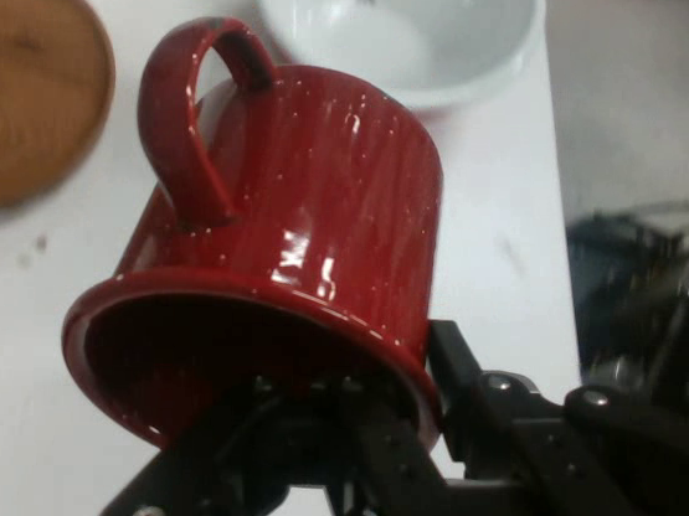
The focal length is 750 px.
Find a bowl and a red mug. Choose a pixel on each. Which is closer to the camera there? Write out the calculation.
Bowl: at (431, 15), depth: about 44.9 cm
Red mug: at (279, 263), depth: about 13.5 cm
Comparison: 13.5 < 44.9
Closer to the camera: red mug
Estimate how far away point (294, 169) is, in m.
0.153
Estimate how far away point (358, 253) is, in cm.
14.6
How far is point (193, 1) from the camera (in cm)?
44.2
